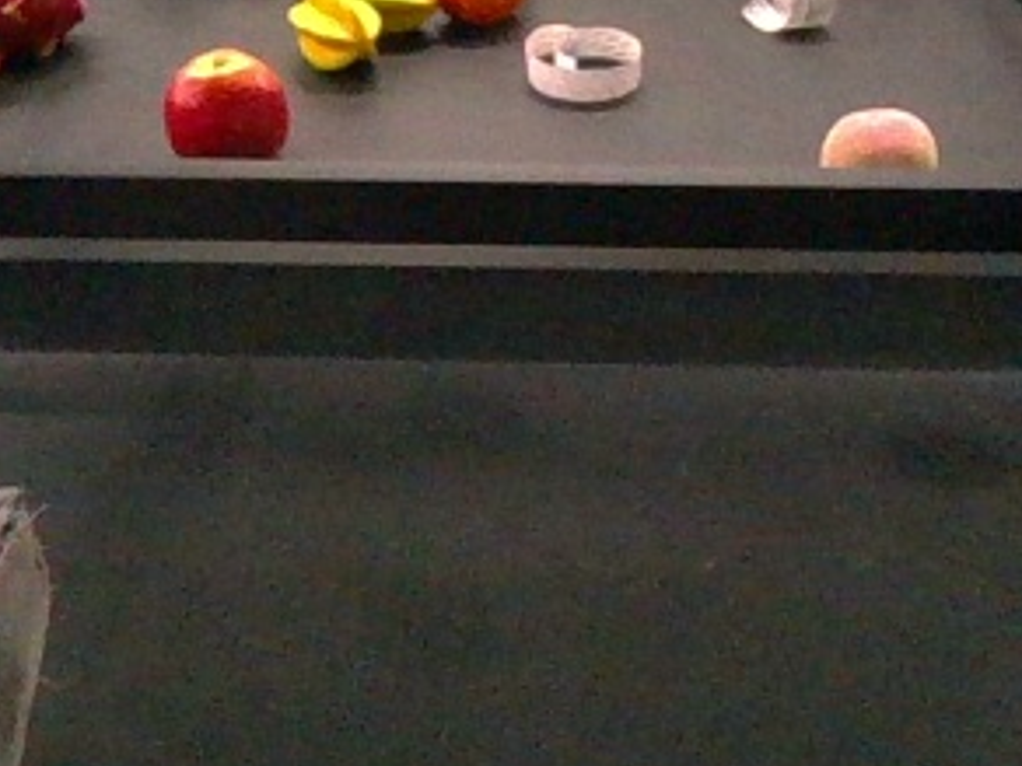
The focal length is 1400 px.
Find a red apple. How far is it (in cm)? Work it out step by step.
Pixel: (229, 99)
Edges: (166, 103), (288, 103)
Size in pixels = 288 - 166 = 122 px
Actual size ≈ 9.0 cm
Distance from the camera = focal length · actual size / size in pixels = 1400 · 9.0 / 122 = 103.3 cm
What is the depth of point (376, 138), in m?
1.095
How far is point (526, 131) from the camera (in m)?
1.101
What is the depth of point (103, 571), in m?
0.707
